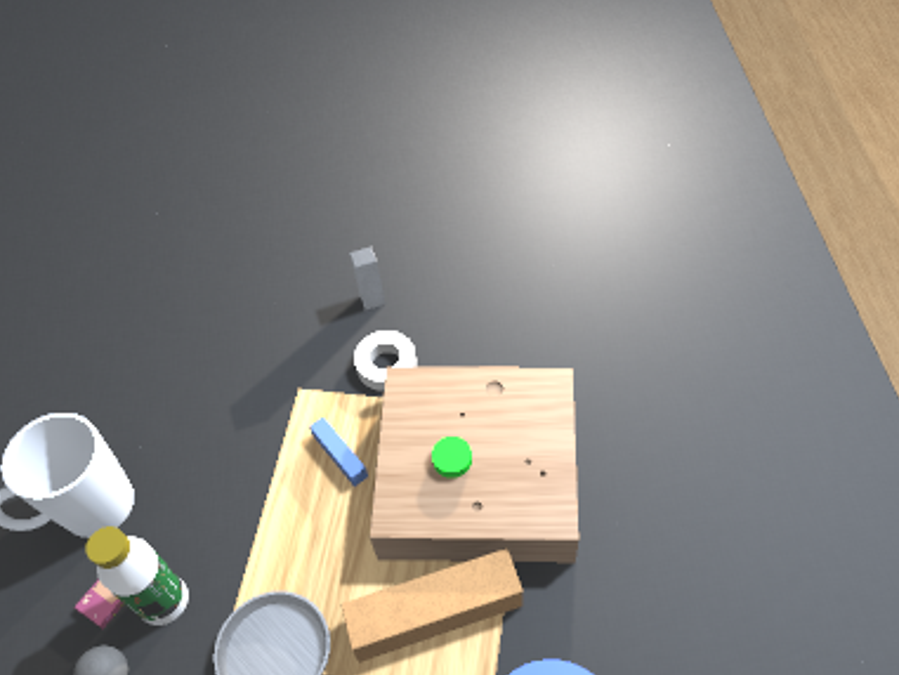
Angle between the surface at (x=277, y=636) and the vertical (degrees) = 90
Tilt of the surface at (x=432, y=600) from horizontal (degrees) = 0
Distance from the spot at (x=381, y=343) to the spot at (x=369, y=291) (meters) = 0.063
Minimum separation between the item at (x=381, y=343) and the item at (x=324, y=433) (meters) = 0.061
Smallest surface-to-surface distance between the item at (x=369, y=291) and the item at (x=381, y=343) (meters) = 0.045
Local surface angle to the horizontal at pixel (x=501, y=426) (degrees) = 0
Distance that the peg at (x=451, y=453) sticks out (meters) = 0.013
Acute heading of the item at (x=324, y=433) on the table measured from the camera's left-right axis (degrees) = 52
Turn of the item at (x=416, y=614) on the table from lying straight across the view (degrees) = 17
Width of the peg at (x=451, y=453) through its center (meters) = 0.036
